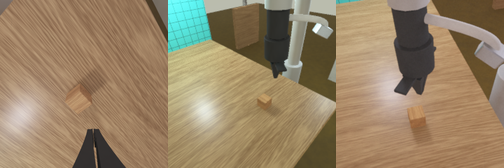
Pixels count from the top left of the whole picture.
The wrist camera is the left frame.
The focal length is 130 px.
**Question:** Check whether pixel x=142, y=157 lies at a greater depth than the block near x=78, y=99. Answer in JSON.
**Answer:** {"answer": true}

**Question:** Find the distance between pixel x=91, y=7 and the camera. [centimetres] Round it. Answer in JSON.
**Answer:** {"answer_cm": 22}

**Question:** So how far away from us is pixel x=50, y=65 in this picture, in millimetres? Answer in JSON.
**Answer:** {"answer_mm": 258}

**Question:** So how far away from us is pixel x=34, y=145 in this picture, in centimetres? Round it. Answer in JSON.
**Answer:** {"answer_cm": 34}

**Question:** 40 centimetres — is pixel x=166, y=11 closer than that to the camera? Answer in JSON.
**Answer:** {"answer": false}

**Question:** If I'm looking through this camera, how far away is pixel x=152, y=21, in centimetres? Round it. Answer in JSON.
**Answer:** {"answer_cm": 23}

